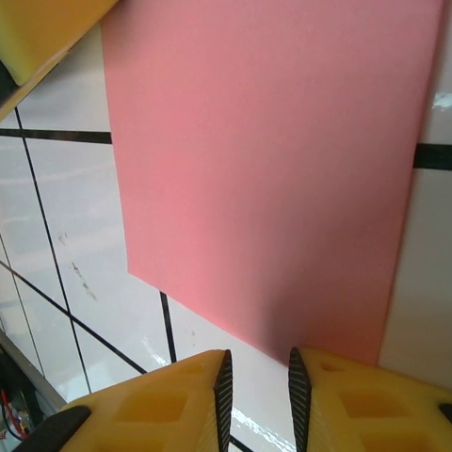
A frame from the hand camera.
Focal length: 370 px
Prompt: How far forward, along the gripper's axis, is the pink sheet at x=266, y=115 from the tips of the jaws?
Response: approx. 0.5 inches

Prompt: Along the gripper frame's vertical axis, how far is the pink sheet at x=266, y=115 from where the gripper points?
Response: 2.3 inches up

